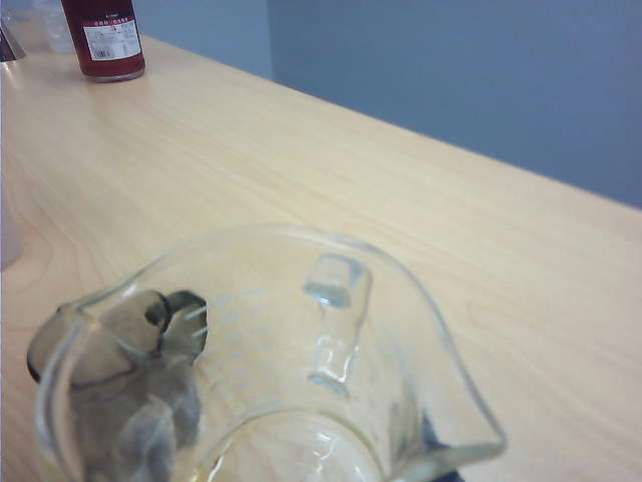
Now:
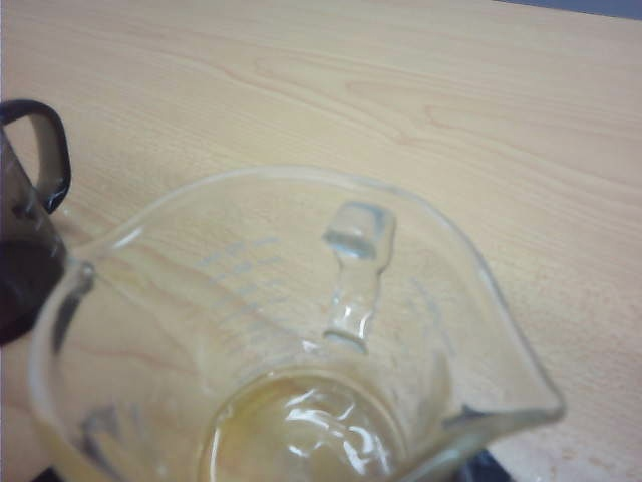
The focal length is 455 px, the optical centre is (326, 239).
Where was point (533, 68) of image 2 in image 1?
[571, 275]
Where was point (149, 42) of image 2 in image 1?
[269, 194]
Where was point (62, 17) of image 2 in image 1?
[208, 154]
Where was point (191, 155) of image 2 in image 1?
[283, 319]
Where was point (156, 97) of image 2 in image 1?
[267, 255]
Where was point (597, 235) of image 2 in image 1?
[570, 467]
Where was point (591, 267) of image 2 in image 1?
out of view
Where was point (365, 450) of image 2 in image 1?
out of view
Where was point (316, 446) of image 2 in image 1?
out of view
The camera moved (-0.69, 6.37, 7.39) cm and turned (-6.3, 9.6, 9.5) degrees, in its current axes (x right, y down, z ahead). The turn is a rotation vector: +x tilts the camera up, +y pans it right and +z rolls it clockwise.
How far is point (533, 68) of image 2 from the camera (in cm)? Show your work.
Same point in image 1: (571, 275)
Lens distortion: small
Corrected for the turn = (571, 275) rotated by (6.3, -9.6, -9.5) degrees = (479, 192)
Parallax in y = 192 - 68 = 124 px
Pixels from centre = 192 - 239 = -47 px
Depth = (focal length · move down - pixels from centre · move ahead) / parallax = (455 · 6.37 - (-47) · 7.39) / 124 = (2898.35 - (-347.33)) / 124 = 3245.68 / 124 = 26.2 cm
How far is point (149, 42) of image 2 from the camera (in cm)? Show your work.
Same point in image 1: (269, 194)
Lens distortion: small
Corrected for the turn = (269, 194) rotated by (6.3, -9.6, -9.5) degrees = (176, 157)
Parallax in y = 157 - 42 = 115 px
Pixels from centre = 157 - 239 = -82 px
Depth = (focal length · move down - pixels from centre · move ahead) / parallax = (455 · 6.37 - (-82) · 7.39) / 115 = (2898.35 - (-605.98)) / 115 = 3504.33 / 115 = 30.5 cm
